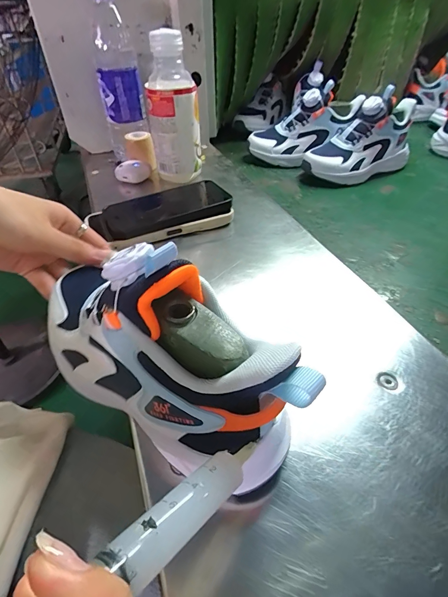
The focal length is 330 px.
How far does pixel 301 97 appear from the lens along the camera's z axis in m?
0.665

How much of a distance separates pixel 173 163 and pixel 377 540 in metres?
0.459

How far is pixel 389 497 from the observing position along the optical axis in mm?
187

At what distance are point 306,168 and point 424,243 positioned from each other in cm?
22.7

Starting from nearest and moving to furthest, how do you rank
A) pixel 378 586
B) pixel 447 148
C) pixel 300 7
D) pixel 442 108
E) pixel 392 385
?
pixel 378 586
pixel 392 385
pixel 300 7
pixel 447 148
pixel 442 108

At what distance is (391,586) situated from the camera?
0.159 m

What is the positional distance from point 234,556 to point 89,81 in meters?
0.611

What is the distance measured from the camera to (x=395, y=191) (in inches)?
21.45

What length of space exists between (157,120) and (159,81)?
43 mm

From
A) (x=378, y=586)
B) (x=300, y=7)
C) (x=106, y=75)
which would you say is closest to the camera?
(x=378, y=586)

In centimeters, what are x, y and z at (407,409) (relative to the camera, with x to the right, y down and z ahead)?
(12.4, 7.5, 22.6)

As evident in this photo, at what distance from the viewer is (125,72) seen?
493 millimetres

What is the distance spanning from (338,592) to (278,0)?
0.743 m

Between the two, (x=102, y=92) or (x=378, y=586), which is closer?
(x=378, y=586)

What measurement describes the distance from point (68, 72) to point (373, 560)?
66.7 centimetres

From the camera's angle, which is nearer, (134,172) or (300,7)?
(134,172)

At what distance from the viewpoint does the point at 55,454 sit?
279 millimetres

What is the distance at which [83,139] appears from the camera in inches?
22.51

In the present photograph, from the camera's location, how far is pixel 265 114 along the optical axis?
2.321ft

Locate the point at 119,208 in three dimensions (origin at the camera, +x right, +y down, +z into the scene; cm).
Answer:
(-18.6, -16.1, 59.5)

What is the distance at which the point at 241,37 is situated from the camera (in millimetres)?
574

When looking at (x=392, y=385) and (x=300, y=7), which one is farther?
(x=300, y=7)

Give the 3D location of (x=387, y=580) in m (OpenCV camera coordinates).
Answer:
(0.078, 0.135, 0.160)
